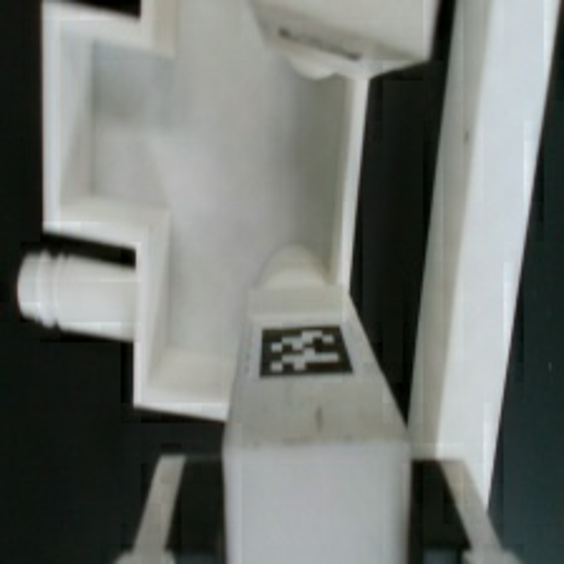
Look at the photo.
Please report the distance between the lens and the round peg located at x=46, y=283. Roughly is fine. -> The depth is 6 inches.
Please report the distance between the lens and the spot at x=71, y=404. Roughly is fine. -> The depth is 7 inches.
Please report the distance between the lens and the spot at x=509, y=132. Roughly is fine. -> The depth is 5 inches.
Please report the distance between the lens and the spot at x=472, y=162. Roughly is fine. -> The depth is 5 inches.
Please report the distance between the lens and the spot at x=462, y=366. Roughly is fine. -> The depth is 5 inches.
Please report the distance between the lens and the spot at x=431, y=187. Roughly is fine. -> The depth is 6 inches.
